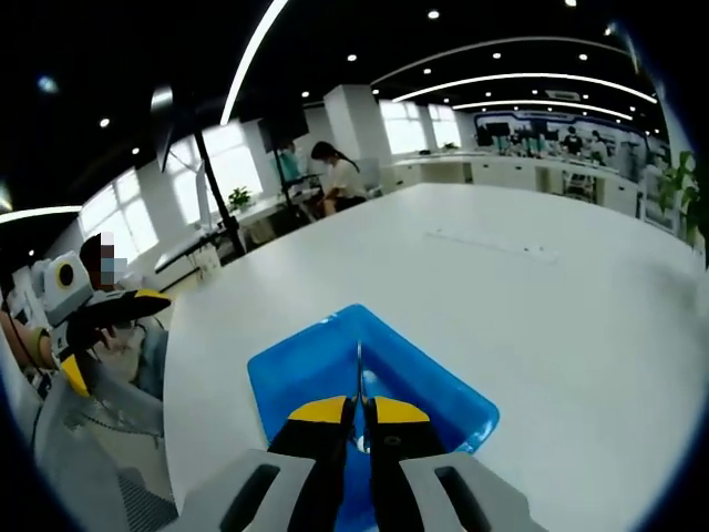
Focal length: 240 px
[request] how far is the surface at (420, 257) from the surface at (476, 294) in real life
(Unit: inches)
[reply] About 5.6 inches, straight-line.
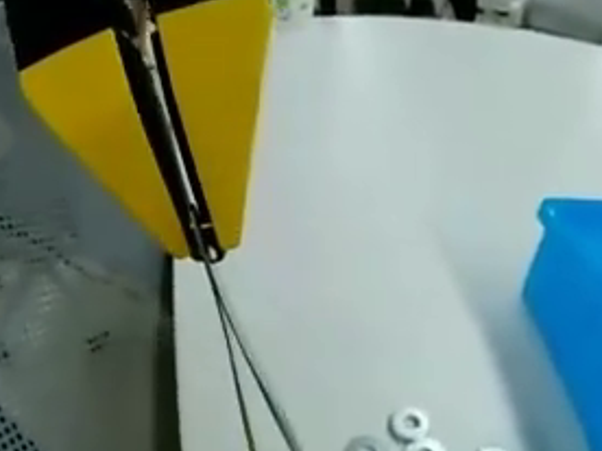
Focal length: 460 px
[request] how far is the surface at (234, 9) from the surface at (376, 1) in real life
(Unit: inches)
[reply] About 105.4 inches, straight-line.
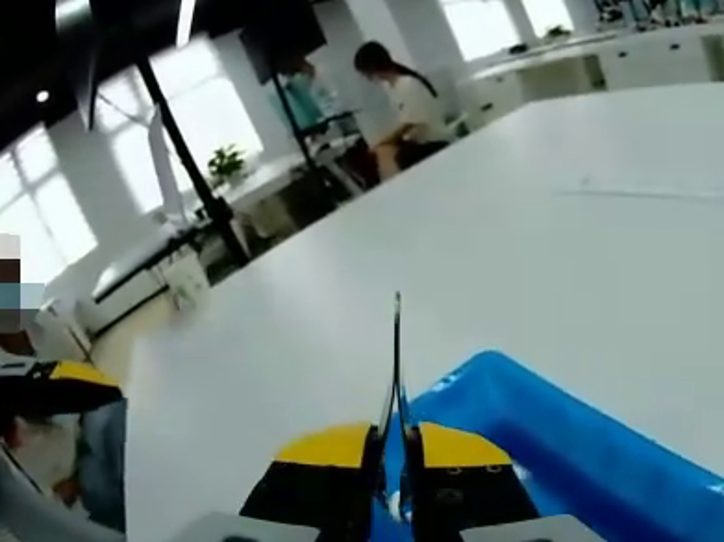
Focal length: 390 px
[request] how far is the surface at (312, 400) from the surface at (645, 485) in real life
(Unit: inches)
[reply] About 9.7 inches, straight-line.
